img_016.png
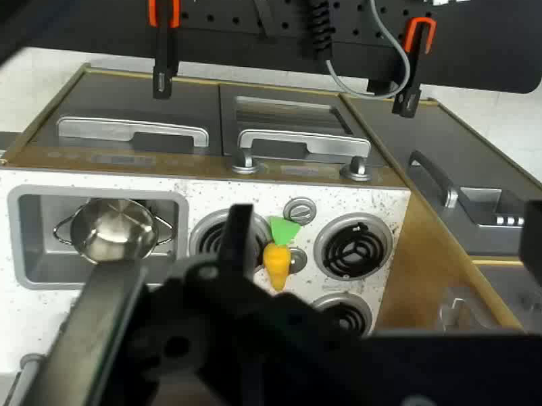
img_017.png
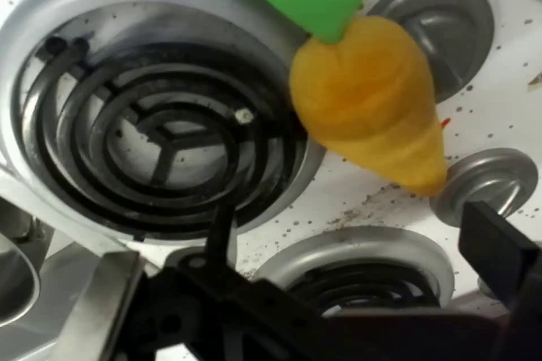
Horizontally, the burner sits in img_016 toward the right.
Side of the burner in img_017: left.
